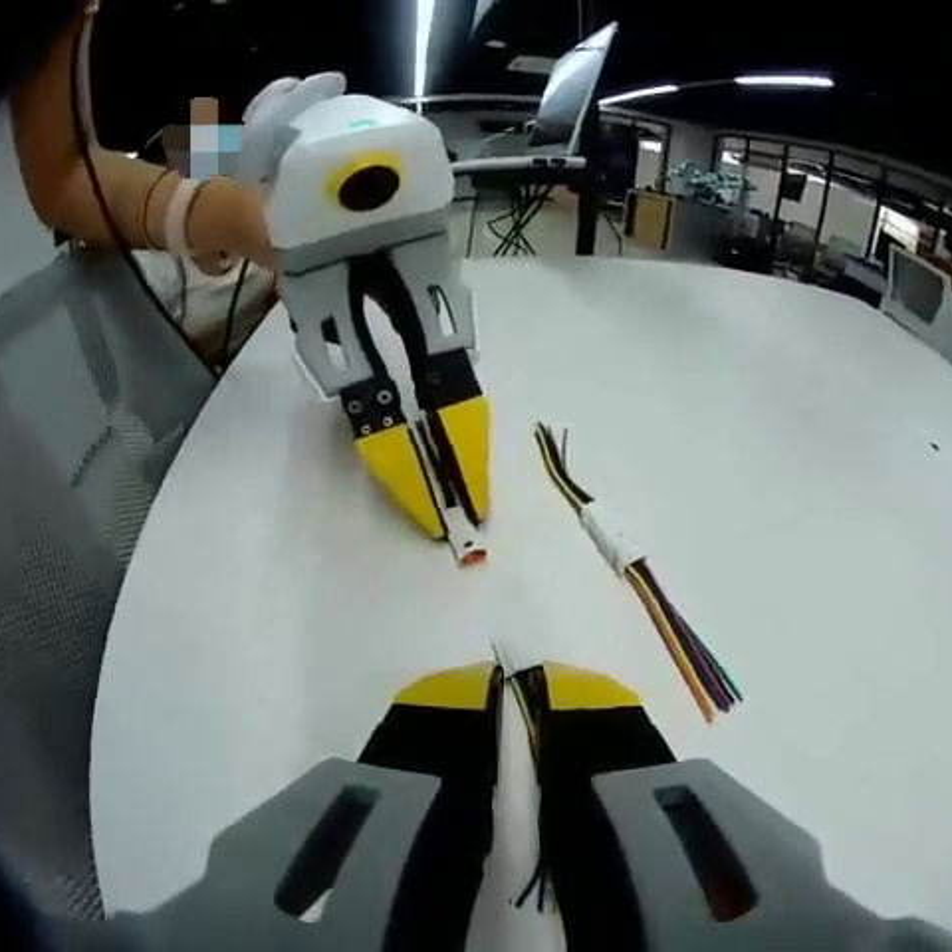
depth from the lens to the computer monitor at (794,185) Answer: Approximately 287.3 centimeters.
